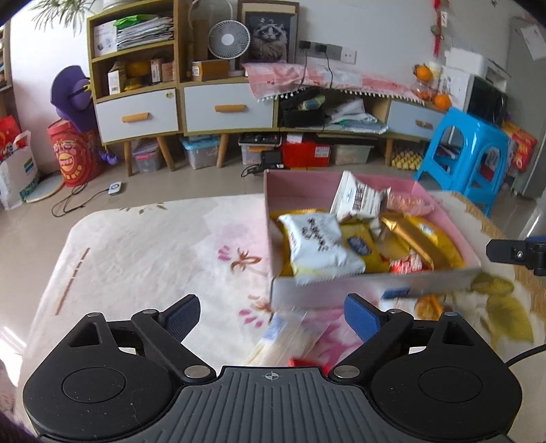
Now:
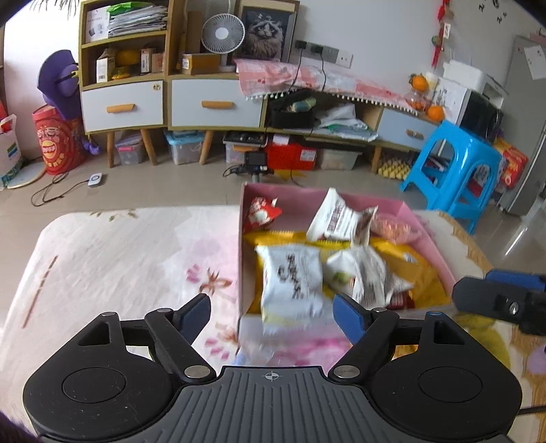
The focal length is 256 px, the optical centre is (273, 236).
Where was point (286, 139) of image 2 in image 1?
[299, 137]
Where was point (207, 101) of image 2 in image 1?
[220, 105]
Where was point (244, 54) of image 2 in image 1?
[251, 58]
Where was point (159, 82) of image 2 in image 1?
[172, 90]
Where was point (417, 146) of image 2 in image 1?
[427, 135]
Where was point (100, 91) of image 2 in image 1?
[114, 102]
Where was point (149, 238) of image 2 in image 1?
[179, 226]
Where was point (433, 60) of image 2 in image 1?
[434, 50]
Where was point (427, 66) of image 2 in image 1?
[429, 56]
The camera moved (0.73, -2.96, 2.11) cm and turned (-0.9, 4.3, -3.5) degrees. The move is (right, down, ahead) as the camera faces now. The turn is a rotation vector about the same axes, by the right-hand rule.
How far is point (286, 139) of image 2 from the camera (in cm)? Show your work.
Same point in image 1: (299, 137)
Lens distortion: too large to triangulate
Depth by eye ≈ 105.9 cm
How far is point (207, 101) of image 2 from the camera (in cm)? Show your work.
Same point in image 1: (220, 105)
Lens distortion: too large to triangulate
Depth by eye ≈ 86.0 cm
